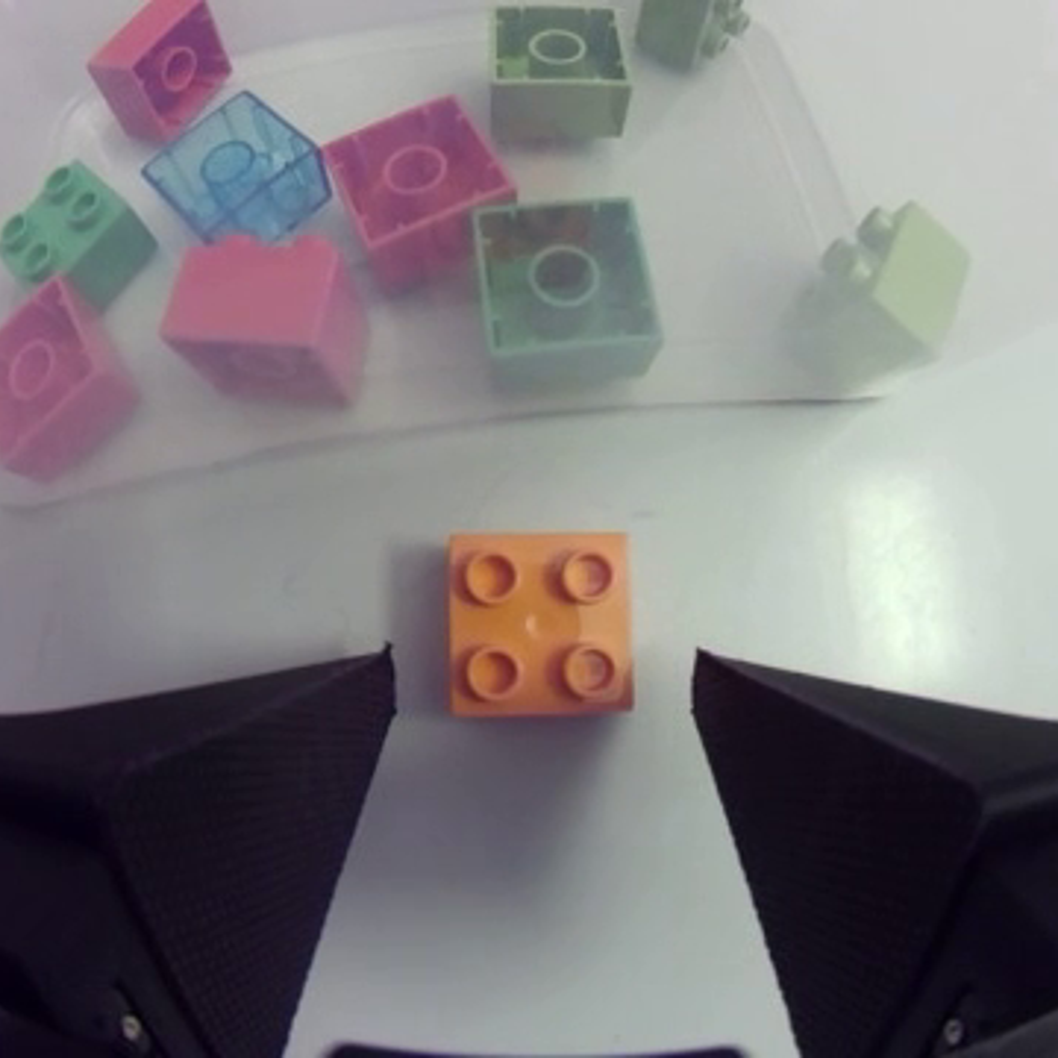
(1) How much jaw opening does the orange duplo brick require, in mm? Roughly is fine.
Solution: 30
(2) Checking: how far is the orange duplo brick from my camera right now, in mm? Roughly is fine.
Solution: 113
